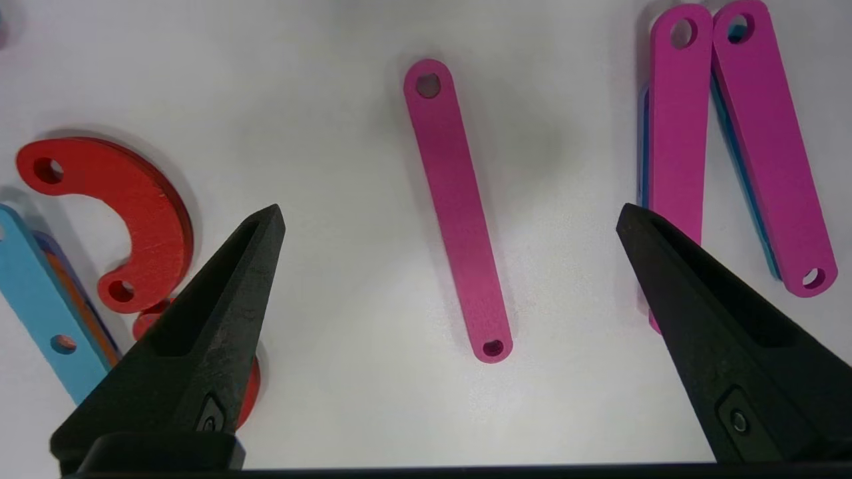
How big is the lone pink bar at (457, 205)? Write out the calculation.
Actual size ≈ 12.8 cm
Edge pixels: (421, 60), (497, 362)
Size in the image = √((497 - 421)² + (362 - 60)²) = 311 px
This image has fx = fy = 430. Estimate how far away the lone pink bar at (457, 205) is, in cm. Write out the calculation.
Depth = focal length × actual size / size in the image = 430 × 12.8 / 311 = 17.7 cm
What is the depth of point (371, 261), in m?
0.179
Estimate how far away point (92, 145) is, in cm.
14.9
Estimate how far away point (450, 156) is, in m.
0.159
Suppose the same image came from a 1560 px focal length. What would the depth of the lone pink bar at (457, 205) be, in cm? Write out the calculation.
Depth = focal length × actual size / size in the image = 1560 × 12.8 / 311 = 64.2 cm
